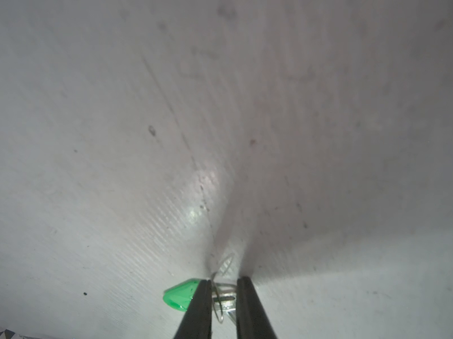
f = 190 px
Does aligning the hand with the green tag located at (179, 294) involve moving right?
No
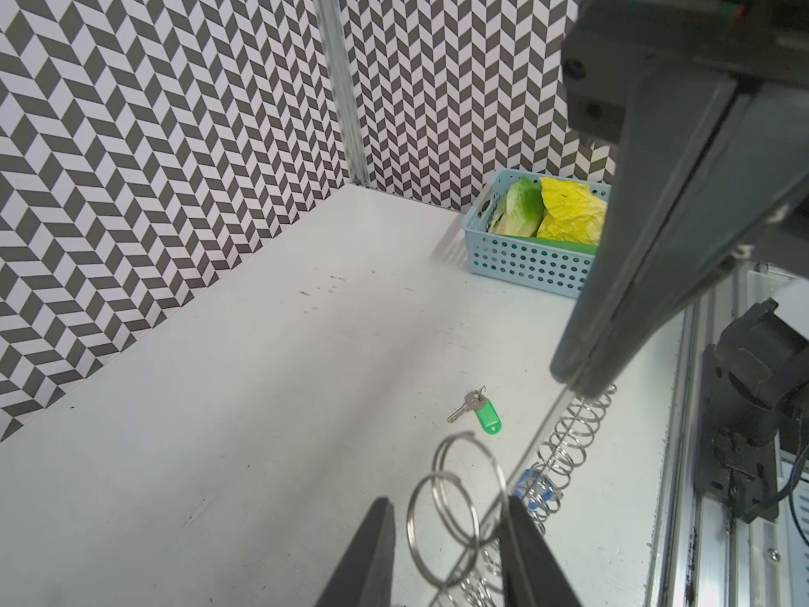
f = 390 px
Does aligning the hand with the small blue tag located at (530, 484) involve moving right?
Yes
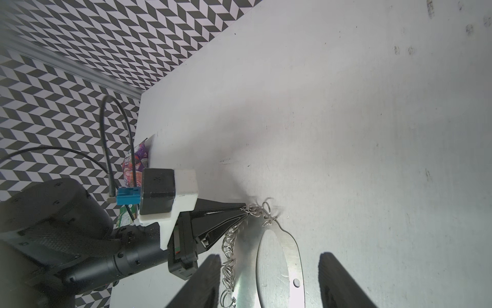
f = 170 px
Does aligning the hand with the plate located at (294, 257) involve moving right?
Yes
